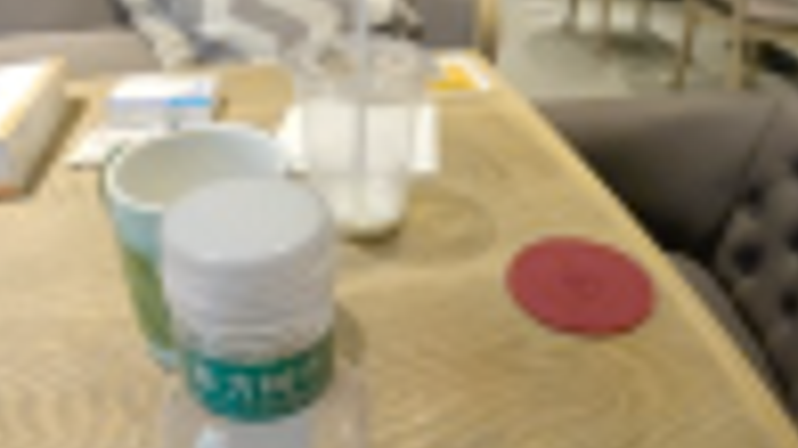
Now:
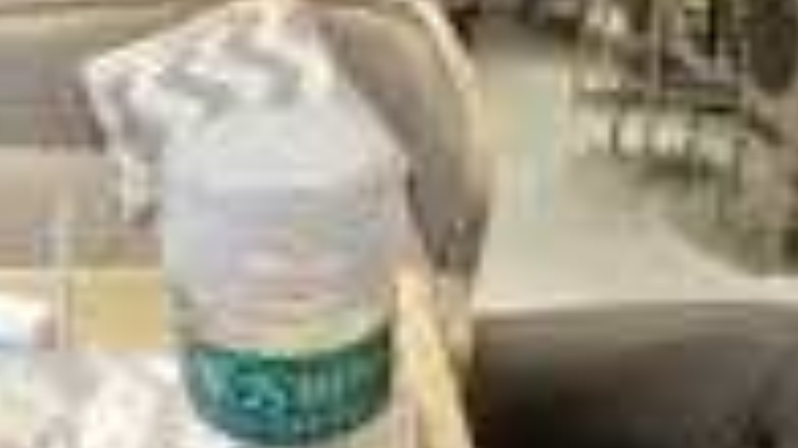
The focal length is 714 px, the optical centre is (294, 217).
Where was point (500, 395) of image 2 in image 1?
hidden
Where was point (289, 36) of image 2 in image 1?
out of view
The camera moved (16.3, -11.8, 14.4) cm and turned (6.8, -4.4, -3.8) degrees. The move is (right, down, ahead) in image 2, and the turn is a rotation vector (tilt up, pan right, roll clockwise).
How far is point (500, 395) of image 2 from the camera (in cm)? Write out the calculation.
Match in image 1: hidden, so can't triangulate
Depth by eye ≈ 66.2 cm
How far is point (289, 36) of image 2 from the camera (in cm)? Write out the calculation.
Match in image 1: out of view, so can't triangulate
Depth by eye ≈ 124.2 cm
